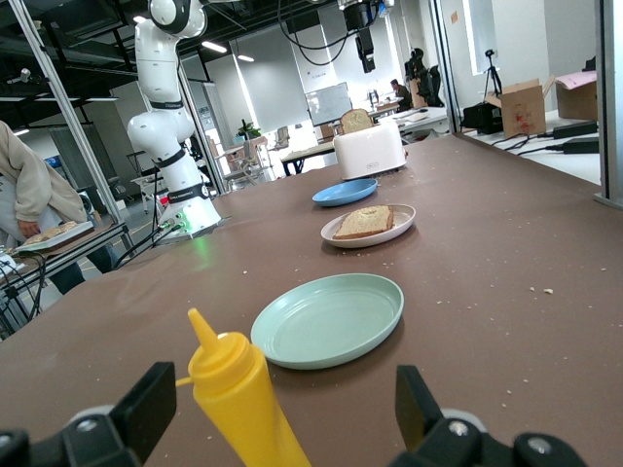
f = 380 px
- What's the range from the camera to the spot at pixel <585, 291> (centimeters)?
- The camera is 41.3 cm from the spot at pixel <585, 291>.
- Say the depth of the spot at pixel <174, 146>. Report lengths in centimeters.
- It's roughly 116.0 cm from the lens.
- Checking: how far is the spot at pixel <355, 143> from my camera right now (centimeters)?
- Somewhere near 125.9 cm.
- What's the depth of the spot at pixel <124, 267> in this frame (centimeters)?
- 107.0 cm from the camera.
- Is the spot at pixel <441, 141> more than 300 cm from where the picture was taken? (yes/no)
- no
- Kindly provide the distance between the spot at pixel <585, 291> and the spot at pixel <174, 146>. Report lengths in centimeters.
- My estimate is 109.8 cm.
